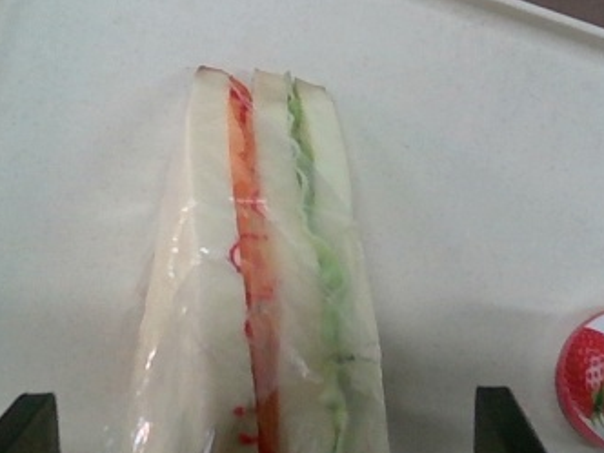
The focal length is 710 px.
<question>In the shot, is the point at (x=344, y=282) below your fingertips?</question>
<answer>no</answer>
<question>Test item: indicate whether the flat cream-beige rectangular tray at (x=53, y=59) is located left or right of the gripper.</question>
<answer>left</answer>
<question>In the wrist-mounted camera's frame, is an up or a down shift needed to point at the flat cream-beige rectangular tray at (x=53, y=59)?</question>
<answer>up</answer>
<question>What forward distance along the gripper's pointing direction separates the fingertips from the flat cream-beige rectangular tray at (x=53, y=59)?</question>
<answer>about 8.5cm</answer>
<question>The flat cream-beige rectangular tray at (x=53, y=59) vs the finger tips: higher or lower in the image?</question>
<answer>higher</answer>
